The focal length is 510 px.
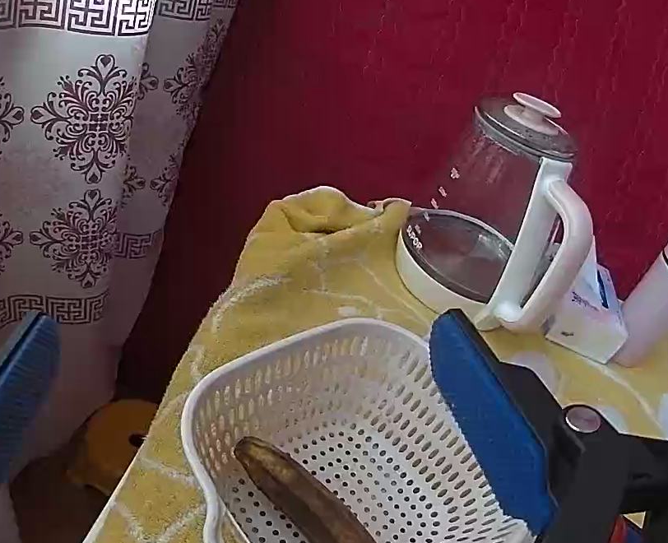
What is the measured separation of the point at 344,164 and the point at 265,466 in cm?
70.7

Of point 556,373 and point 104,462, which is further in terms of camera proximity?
point 104,462

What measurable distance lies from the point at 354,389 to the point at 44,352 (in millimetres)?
251

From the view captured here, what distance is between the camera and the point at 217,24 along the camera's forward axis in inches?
30.65

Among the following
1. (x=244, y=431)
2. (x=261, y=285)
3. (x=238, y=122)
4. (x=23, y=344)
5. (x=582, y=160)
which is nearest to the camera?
(x=23, y=344)

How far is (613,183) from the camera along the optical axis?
822 millimetres

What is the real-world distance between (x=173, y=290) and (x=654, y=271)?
904mm

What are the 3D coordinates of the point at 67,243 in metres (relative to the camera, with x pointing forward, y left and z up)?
(0.553, 0.323, 0.026)

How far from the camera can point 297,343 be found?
281 mm

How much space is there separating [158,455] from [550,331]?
0.41 m

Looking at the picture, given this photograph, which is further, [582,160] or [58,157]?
[582,160]

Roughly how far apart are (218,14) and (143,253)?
43.6 cm

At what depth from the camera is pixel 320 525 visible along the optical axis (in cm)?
24.2

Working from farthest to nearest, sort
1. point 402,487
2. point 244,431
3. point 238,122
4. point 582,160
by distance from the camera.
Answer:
point 238,122 > point 582,160 > point 402,487 > point 244,431

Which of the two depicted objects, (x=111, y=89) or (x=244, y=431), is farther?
(x=111, y=89)

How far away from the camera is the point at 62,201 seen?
516 millimetres

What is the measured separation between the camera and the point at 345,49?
820 mm

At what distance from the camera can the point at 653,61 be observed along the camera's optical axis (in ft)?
2.44

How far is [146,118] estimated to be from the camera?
657 millimetres

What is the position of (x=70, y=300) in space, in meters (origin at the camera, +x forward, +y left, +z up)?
(0.611, 0.348, -0.050)

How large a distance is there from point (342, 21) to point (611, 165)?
0.56 m

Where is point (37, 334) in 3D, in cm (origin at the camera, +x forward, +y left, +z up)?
(9.3, 6.1, -1.6)

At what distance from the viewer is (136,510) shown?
9.24 inches
